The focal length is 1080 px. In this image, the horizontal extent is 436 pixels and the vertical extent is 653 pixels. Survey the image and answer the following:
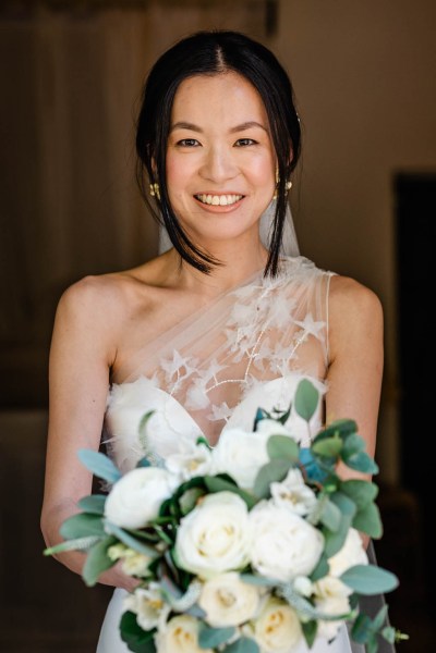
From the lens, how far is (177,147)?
2.13 m

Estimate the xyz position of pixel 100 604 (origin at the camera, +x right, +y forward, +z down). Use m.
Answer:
(-0.48, 4.45, 1.14)

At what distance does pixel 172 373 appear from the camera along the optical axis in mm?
2279

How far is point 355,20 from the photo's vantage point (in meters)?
6.77

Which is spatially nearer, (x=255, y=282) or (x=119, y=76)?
(x=255, y=282)

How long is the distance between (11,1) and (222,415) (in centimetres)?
490

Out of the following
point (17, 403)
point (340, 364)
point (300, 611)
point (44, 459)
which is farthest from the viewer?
point (17, 403)

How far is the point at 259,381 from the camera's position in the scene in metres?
2.25

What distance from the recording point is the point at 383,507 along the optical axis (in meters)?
5.12

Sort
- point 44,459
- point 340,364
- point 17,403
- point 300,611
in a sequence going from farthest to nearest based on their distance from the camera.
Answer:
point 17,403
point 44,459
point 340,364
point 300,611

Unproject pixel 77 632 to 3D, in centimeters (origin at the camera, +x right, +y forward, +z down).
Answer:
(-57, 443, 126)

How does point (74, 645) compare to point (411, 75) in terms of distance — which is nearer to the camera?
point (74, 645)

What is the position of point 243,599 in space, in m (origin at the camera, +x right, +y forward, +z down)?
(0.03, 1.25, 0.31)

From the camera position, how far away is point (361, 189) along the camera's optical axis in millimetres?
6891

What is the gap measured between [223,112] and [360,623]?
110 centimetres

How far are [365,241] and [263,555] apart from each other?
19.1ft

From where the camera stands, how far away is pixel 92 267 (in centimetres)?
675

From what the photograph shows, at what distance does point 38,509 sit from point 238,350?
2322 millimetres

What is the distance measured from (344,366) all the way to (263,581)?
97 cm

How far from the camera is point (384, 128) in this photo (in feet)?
22.4

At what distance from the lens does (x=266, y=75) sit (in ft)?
7.18

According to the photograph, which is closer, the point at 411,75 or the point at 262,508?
the point at 262,508

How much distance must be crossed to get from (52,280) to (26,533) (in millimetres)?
2509
